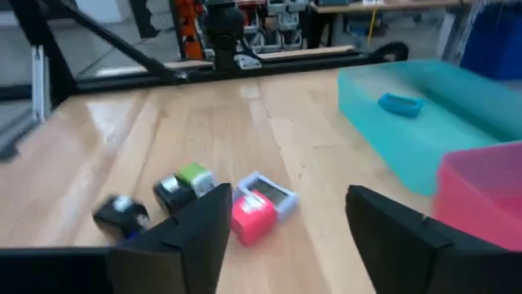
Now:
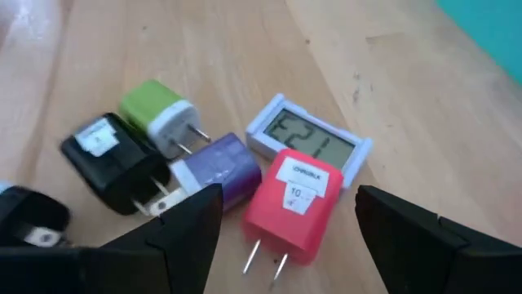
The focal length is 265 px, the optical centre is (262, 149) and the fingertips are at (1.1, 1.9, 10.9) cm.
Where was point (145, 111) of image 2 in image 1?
[190, 174]
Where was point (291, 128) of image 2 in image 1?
[259, 186]
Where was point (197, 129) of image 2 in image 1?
[214, 185]
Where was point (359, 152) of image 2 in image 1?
[289, 197]
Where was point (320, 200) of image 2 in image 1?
[259, 210]
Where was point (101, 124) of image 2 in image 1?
[172, 177]
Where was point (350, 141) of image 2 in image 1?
[286, 193]
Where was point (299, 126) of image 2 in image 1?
[264, 186]
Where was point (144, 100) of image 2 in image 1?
[190, 170]
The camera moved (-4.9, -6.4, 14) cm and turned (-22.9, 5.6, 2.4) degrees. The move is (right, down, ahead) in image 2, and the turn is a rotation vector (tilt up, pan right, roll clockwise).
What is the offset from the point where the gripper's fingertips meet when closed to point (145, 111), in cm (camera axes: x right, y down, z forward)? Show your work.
Same point in image 1: (190, 174)
Lens distortion: small
Corrected for the turn = (190, 174) rotated by (22.9, -5.6, -2.4) degrees = (156, 68)
Parallax in y = 68 − 111 = -43 px
Pixels from centre = 68 − 149 = -81 px
Depth = (focal length × move down − pixels from centre × move ahead) / parallax = (265 × (-6.4) − (-81) × 14) / (-43) = (-1696 − (-1134)) / (-43) = -562 / (-43) = 13.1 cm
Right of the camera = (x − centre x) × depth / focal length = (145 − 262) × 13.1 / 265 = -5.8 cm
Down from the camera = (y − centre y) × depth / focal length = (111 − 149) × 13.1 / 265 = -1.9 cm
Offset = (right, down, depth) − fingertips = (-5.8, -1.9, 13.1) − (1.1, 1.9, 10.9) = (-6.9, -3.8, 2.2) cm
Between the fingers? no
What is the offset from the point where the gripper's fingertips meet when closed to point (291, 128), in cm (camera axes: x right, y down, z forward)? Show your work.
Same point in image 1: (259, 186)
Lens distortion: small
Corrected for the turn = (259, 186) rotated by (22.9, -5.6, -2.4) degrees = (232, 79)
Parallax in x = 232 − 291 = -59 px
Pixels from centre = 232 − 262 = -30 px
Depth = (focal length × move right − pixels from centre × move ahead) / parallax = (265 × (-4.9) − (-30) × 14) / (-59) = (-1298.5 − (-420)) / (-59) = -878.5 / (-59) = 14.9 cm
Right of the camera = (x − centre x) × depth / focal length = (291 − 262) × 14.9 / 265 = 1.6 cm
Down from the camera = (y − centre y) × depth / focal length = (128 − 149) × 14.9 / 265 = -1.2 cm
Offset = (right, down, depth) − fingertips = (1.6, -1.2, 14.9) − (1.1, 1.9, 10.9) = (0.5, -3.1, 4.0) cm
Between the fingers? no
